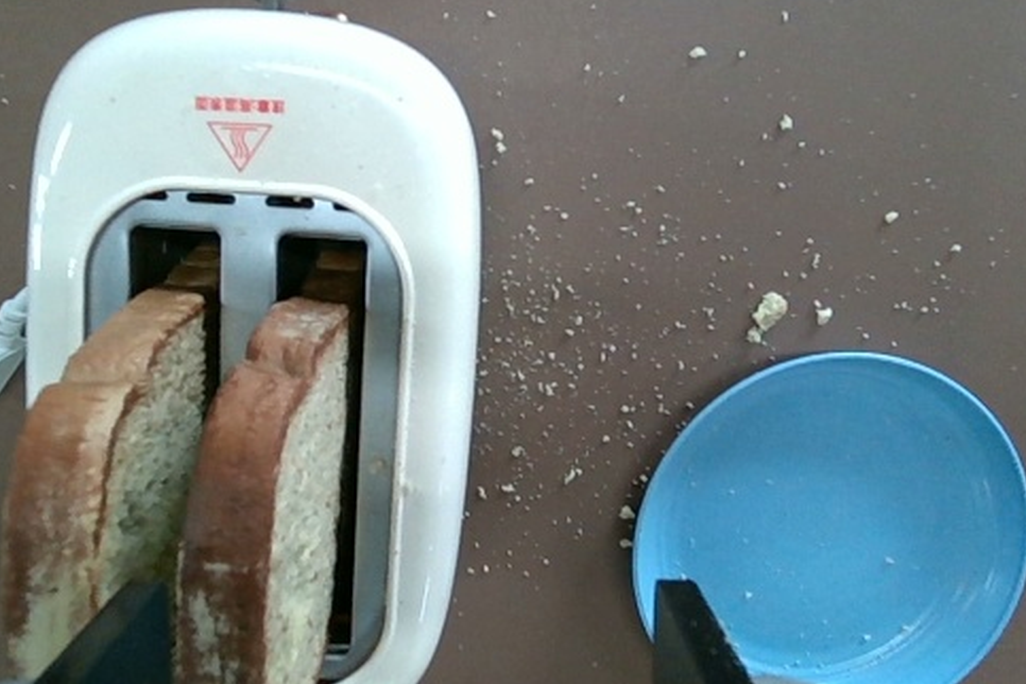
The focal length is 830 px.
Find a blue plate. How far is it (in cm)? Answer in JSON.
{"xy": [844, 500], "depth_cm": 41.1}
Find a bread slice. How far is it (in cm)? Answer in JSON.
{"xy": [258, 555], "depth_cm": 16.3}
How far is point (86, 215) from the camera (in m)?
0.222
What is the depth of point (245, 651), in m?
0.165
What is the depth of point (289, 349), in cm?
19.3
